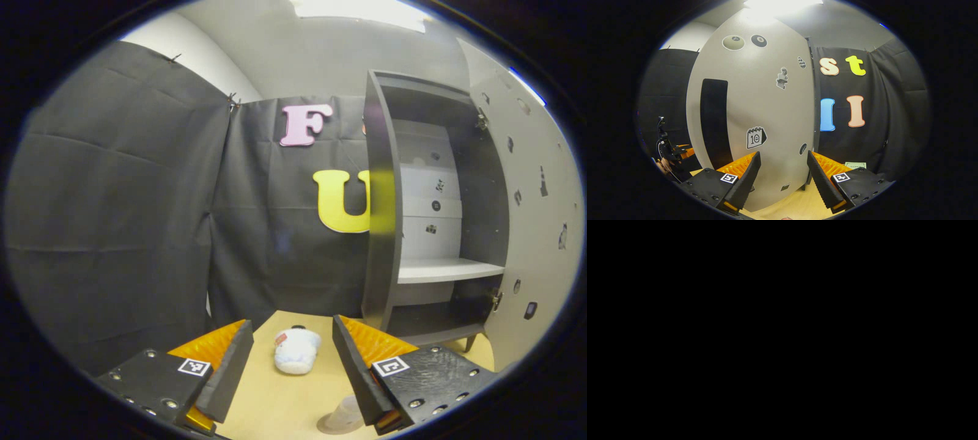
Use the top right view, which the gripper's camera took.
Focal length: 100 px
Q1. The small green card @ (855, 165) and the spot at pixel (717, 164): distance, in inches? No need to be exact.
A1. The distance is about 27 inches.

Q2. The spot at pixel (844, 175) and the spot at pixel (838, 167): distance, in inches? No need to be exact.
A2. The distance is about 1 inch.

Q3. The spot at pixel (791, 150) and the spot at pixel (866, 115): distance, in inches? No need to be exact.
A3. The distance is about 27 inches.

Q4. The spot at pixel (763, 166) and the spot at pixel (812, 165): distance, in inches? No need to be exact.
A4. The distance is about 4 inches.

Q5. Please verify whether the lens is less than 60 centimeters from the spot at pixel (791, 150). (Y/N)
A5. Y

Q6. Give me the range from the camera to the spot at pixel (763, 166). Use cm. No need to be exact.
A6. Close to 17 centimeters.

